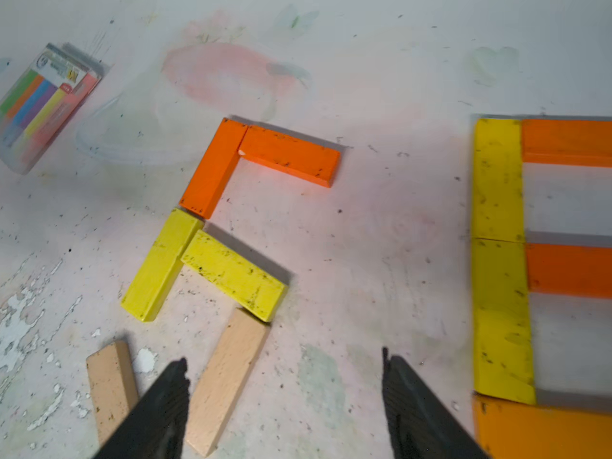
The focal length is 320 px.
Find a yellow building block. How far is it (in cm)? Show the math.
Pixel: (495, 173)
Edge pixels: (498, 119), (498, 240)
Size in the image = 240 - 119 = 121 px
Actual size ≈ 8.8 cm
Distance from the camera = focal length * actual size / size in the image = 320 * 8.8 / 121 = 23.3 cm
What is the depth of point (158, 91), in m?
0.37
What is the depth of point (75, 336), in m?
0.29
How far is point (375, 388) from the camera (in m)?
0.22
